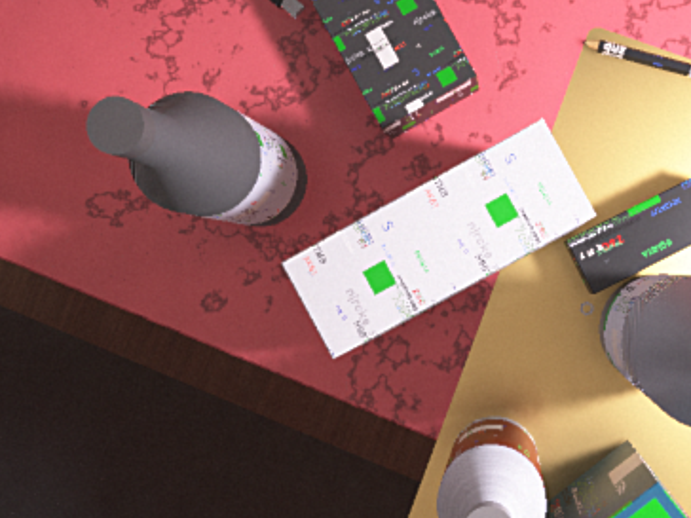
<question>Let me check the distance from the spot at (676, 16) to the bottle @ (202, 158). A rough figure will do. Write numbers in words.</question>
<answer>Forty-one centimetres.</answer>
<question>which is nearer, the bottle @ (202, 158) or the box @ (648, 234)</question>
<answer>The bottle.</answer>
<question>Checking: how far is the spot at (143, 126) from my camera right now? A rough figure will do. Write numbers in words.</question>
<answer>Fifty-two centimetres.</answer>
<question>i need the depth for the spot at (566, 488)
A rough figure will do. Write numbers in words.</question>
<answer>Seventy-eight centimetres.</answer>
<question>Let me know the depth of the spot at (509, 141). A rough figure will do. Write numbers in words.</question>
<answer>Fifty-eight centimetres.</answer>
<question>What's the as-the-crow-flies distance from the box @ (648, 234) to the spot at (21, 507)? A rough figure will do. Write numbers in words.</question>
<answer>Sixty-five centimetres.</answer>
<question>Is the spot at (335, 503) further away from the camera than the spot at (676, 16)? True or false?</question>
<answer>True.</answer>
